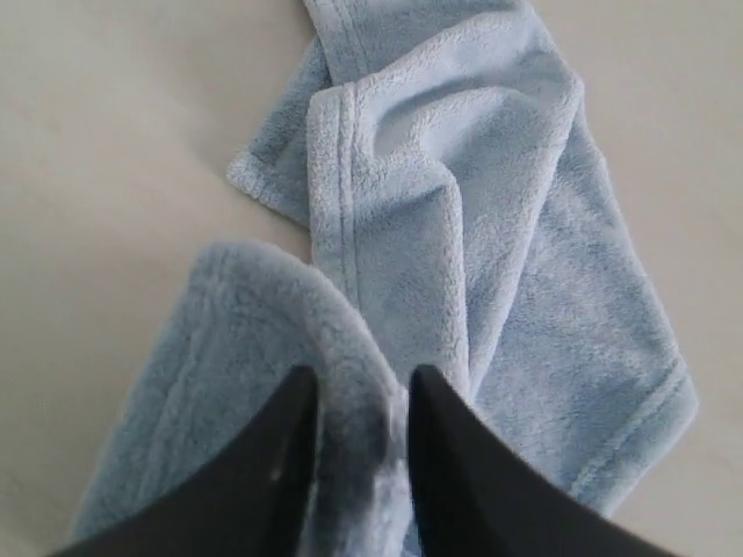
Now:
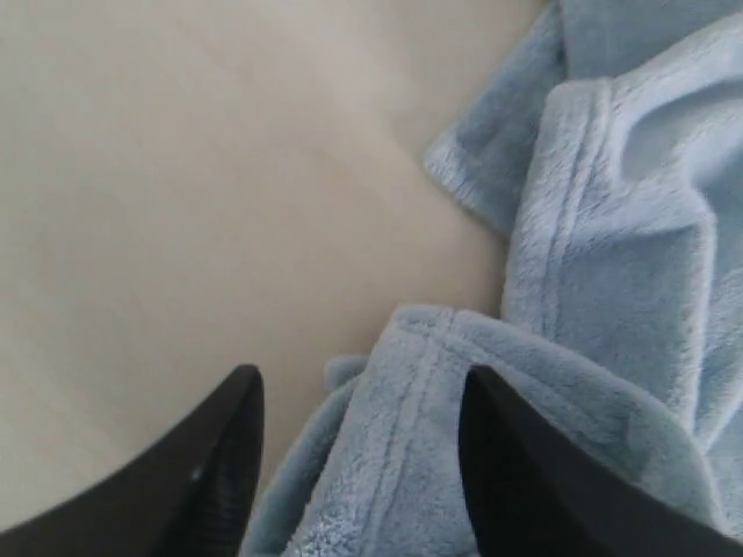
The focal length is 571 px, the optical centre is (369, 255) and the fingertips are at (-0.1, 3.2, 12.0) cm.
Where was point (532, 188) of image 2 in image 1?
[312, 175]
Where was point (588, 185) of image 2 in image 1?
[352, 164]
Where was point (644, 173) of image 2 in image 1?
[392, 149]
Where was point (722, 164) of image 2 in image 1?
[458, 141]
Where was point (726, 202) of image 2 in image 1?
[468, 169]
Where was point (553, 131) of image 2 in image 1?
[316, 126]
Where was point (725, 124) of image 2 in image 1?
[453, 110]
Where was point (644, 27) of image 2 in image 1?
[384, 47]
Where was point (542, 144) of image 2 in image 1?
[310, 138]
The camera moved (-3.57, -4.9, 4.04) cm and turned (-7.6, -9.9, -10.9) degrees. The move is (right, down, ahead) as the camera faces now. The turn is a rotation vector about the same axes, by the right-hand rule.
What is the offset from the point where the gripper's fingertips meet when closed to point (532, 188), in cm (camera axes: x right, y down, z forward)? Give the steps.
Match in image 1: (312, 175)
Lens distortion: small
Without the rotation = (312, 175) rotated by (7.6, 9.9, 10.9) degrees = (434, 96)
Parallax in x = 434 - 532 = -98 px
Pixels from centre = 434 - 369 = 65 px
Depth = (focal length * move right - pixels from centre * move ahead) / parallax = (571 * (-3.57) - 65 * 4.04) / (-98) = (-2038.47 - 262.6) / (-98) = -2301.07 / (-98) = 23.5 cm
Right of the camera = (x - centre x) * depth / focal length = (532 - 369) * 23.5 / 571 = 6.7 cm
Down from the camera = (y - centre y) * depth / focal length = (188 - 255) * 23.5 / 571 = -2.8 cm
Offset = (right, down, depth) - fingertips = (6.7, -2.8, 23.5) - (-0.1, 3.2, 12.0) = (6.8, -6.0, 11.5) cm
Between the fingers? no
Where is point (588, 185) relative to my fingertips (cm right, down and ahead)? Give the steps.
Match in image 1: (352, 164)
Lens distortion: small
Without the rotation = (352, 164) rotated by (7.6, 9.9, 10.9) degrees = (478, 91)
Parallax in x = 478 - 588 = -110 px
Pixels from centre = 478 - 369 = 109 px
Depth = (focal length * move right - pixels from centre * move ahead) / parallax = (571 * (-3.57) - 109 * 4.04) / (-110) = (-2038.47 - 440.36) / (-110) = -2478.83 / (-110) = 22.5 cm
Right of the camera = (x - centre x) * depth / focal length = (588 - 369) * 22.5 / 571 = 8.6 cm
Down from the camera = (y - centre y) * depth / focal length = (185 - 255) * 22.5 / 571 = -2.8 cm
Offset = (right, down, depth) - fingertips = (8.6, -2.8, 22.5) - (-0.1, 3.2, 12.0) = (8.7, -6.0, 10.5) cm
Between the fingers? no
